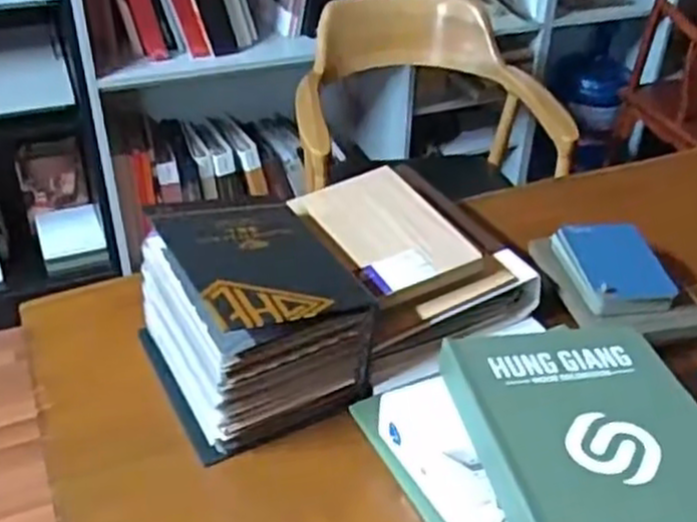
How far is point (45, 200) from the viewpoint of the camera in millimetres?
2033

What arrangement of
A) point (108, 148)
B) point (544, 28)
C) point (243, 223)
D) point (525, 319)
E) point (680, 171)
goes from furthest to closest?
point (544, 28)
point (108, 148)
point (680, 171)
point (525, 319)
point (243, 223)

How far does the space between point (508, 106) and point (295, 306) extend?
1174 millimetres

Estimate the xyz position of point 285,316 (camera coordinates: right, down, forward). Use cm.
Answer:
(-5.8, 5.1, 73.7)

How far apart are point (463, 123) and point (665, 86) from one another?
0.582 meters

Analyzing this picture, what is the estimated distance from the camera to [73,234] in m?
2.063

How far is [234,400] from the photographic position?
0.758 meters

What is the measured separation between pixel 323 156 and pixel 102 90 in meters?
0.603

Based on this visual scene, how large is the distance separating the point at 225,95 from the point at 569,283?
56.57 inches

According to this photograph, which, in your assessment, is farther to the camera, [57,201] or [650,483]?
[57,201]

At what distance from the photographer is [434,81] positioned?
7.102 ft

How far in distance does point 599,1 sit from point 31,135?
5.190ft

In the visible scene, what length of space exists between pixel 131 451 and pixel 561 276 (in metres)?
0.528

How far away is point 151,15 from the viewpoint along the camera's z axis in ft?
5.765

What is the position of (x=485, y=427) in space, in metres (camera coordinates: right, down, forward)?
(0.121, 0.146, 0.691)

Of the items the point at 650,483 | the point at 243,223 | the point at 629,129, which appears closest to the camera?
the point at 650,483

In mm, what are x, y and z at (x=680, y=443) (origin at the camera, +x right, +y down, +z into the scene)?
(293, 161, 686)

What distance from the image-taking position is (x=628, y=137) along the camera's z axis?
7.642 ft

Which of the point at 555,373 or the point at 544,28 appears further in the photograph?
the point at 544,28

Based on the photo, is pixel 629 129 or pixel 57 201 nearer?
pixel 57 201

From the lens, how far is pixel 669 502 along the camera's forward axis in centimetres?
63.9

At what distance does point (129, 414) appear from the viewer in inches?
32.20

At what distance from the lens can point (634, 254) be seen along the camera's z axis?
93.3 cm
